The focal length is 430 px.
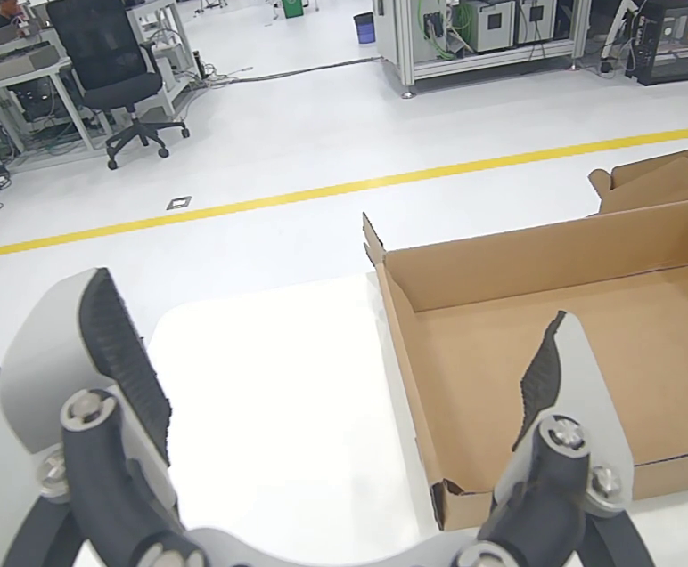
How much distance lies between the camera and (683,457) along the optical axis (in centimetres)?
22.8

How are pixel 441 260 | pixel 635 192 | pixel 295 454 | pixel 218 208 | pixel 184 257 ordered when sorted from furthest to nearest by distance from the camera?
1. pixel 218 208
2. pixel 184 257
3. pixel 635 192
4. pixel 441 260
5. pixel 295 454

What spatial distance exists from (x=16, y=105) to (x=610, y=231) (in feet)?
14.739

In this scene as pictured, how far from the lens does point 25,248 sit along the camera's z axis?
219.5cm

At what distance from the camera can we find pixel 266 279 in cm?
167.0

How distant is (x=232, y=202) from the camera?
7.201 feet

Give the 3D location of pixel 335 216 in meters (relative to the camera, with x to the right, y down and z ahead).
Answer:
(-0.038, -0.301, 1.935)

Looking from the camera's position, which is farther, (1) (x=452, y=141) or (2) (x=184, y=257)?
(1) (x=452, y=141)

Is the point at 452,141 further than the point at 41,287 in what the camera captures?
Yes

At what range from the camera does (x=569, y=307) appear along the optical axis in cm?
40.1

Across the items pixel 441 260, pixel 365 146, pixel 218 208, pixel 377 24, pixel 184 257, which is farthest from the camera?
pixel 377 24

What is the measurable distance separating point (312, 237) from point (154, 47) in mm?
2635

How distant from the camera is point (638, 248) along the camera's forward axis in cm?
40.9

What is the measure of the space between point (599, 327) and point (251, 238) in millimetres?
1676

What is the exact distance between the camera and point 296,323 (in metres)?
0.444

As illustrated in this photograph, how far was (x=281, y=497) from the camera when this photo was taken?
1.013ft

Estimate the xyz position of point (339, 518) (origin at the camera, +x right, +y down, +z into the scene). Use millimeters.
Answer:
(-3, 165, 293)

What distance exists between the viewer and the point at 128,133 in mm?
2950

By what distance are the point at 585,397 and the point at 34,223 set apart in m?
3.015

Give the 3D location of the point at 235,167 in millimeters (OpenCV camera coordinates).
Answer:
(-638, -684, 2499)

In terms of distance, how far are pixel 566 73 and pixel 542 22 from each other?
0.367 meters

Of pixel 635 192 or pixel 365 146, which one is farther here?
pixel 365 146

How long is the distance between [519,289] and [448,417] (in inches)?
6.34
